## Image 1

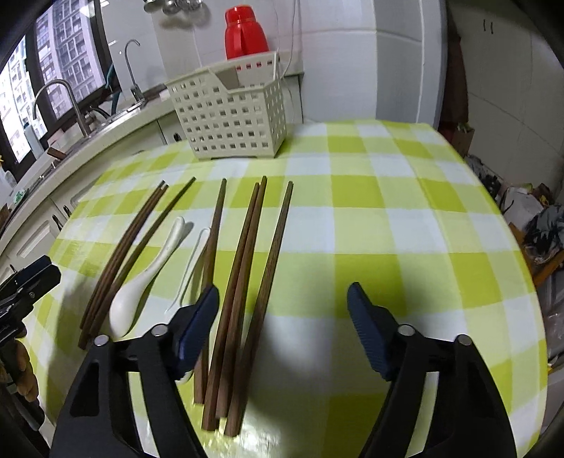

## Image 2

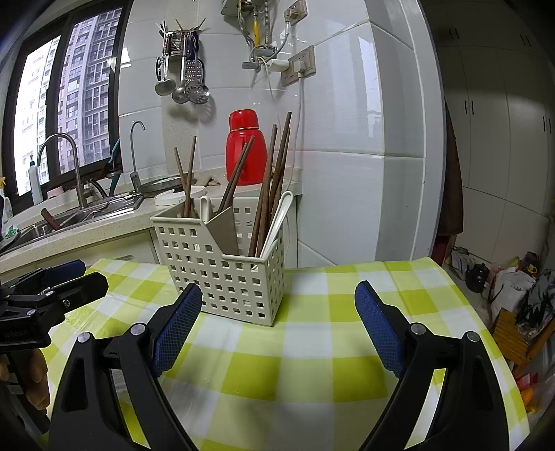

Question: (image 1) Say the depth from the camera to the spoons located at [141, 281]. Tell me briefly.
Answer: Around 174 millimeters.

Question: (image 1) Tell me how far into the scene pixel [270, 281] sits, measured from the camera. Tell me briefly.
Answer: Somewhere near 172 millimeters.

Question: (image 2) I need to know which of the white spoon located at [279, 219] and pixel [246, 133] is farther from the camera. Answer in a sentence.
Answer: Pixel [246, 133] is the more distant one.

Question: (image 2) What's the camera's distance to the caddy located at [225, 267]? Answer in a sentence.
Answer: The caddy located at [225, 267] sits about 226 millimeters away.

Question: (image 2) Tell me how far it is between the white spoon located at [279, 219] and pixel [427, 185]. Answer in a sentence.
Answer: That's roughly 445 millimeters.

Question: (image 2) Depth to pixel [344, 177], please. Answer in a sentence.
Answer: That's 468 millimeters.

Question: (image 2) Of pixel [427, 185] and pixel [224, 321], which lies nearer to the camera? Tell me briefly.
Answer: pixel [224, 321]

